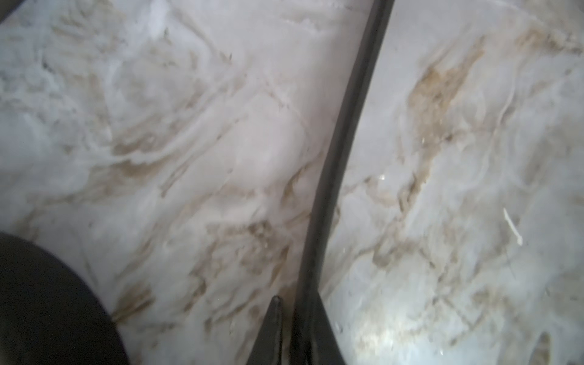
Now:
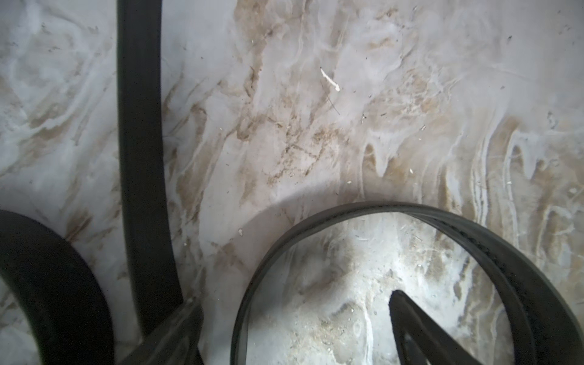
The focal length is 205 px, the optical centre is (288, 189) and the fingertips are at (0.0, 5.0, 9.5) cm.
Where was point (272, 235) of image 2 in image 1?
out of view
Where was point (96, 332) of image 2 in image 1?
out of view
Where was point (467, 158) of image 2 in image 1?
out of view
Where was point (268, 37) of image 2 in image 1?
[445, 142]
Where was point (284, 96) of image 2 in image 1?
[447, 227]
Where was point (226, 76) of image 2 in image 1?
[378, 174]
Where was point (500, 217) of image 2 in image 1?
out of view
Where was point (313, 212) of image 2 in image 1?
out of view
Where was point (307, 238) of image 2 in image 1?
out of view
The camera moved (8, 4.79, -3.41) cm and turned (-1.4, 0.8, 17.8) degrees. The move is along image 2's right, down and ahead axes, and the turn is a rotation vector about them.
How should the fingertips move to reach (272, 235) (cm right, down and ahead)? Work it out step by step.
Same point in image 1: out of view, so can't triangulate
Depth by eye ≈ 12.9 cm
Right of the camera ≈ -1.0 cm
Down from the camera ≈ 2.7 cm
From the fingertips = (right, down, depth) - fingertips = (-1.0, 2.7, 12.9) - (0.0, 5.0, 9.5) = (-1.0, -2.3, 3.4) cm
Between the fingers? no
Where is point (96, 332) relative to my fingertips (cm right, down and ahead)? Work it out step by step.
Same point in image 1: out of view, so can't triangulate
Depth by eye ≈ 11.9 cm
Right of the camera ≈ -11.2 cm
Down from the camera ≈ 7.8 cm
From the fingertips = (right, down, depth) - fingertips = (-11.2, 7.8, 11.9) - (0.0, 5.0, 9.5) = (-11.2, 2.8, 2.4) cm
Between the fingers? no
